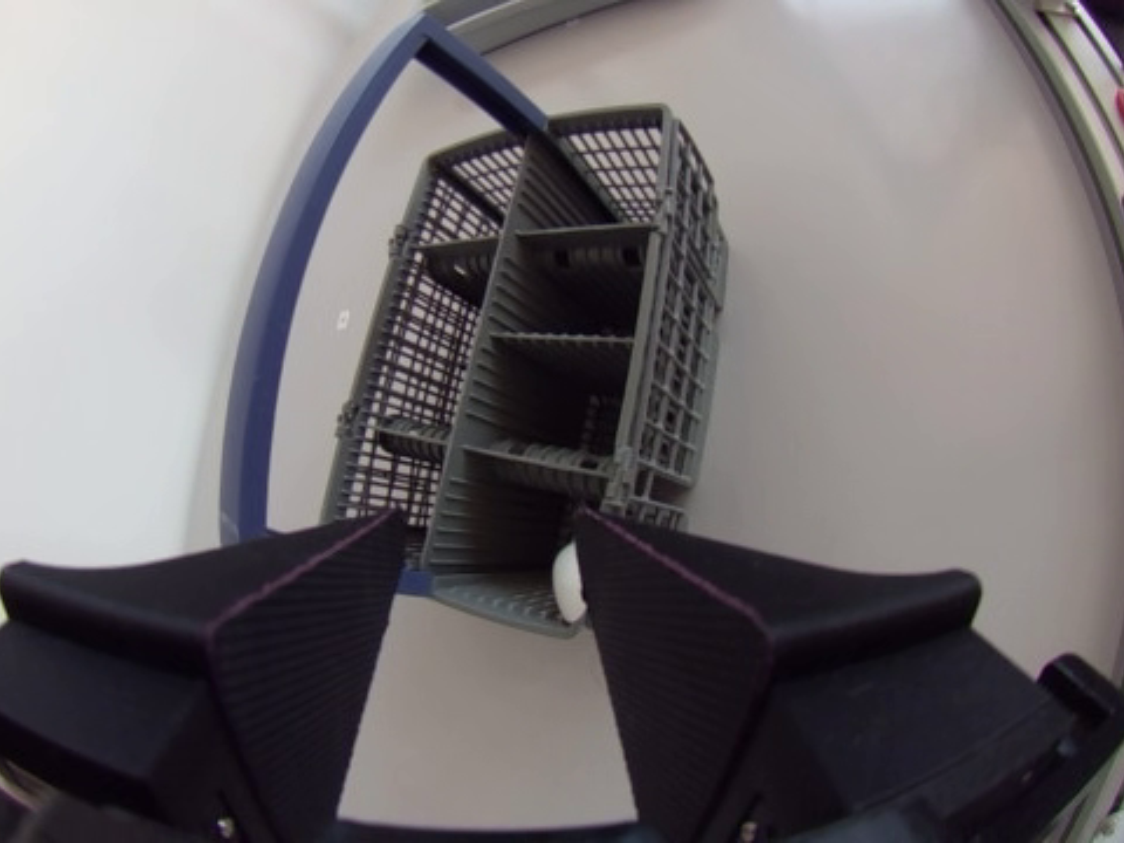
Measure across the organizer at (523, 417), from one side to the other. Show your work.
Real size ≈ 17.1 cm
Edges: (378, 305), (709, 401)
Size in pixels = √((709 − 378)² + (401 − 305)²) = 345 px
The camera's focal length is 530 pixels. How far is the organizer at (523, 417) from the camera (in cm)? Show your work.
Distance = focal length × real size / size in pixels = 530 × 17.1 / 345 = 26.3 cm
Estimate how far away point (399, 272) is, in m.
0.275
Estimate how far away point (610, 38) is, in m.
0.396
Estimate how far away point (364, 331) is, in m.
0.472
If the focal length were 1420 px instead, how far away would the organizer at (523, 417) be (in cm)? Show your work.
Distance = focal length × real size / size in pixels = 1420 × 17.1 / 345 = 70.4 cm
